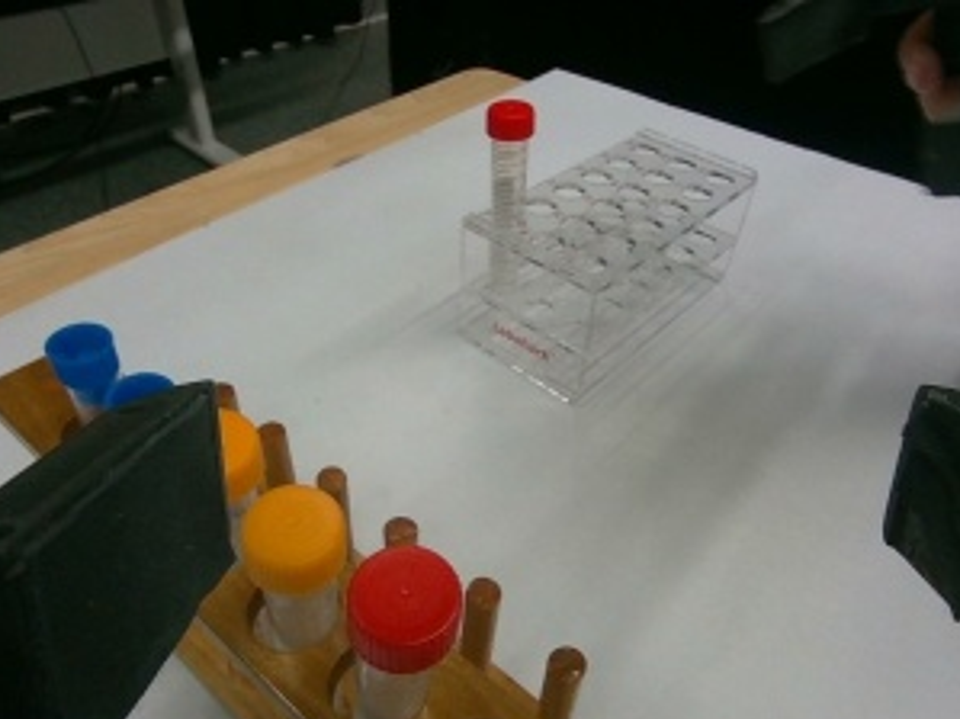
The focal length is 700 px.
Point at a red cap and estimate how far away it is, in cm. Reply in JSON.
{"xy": [402, 601], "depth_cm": 12.3}
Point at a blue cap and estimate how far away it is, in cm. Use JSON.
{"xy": [81, 354], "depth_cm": 18.6}
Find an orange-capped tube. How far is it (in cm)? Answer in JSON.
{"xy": [293, 540], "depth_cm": 13.9}
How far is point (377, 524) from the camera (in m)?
0.293
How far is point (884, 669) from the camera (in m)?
0.256
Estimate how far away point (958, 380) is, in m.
0.376
